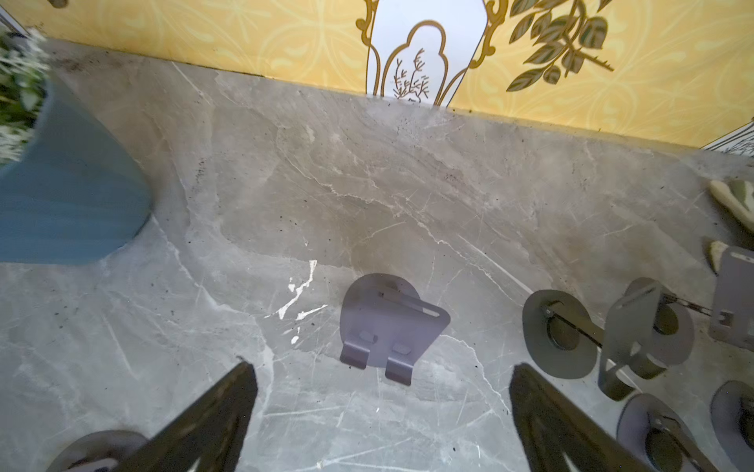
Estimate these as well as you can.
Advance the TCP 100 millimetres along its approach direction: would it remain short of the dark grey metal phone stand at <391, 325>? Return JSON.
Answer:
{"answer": false}
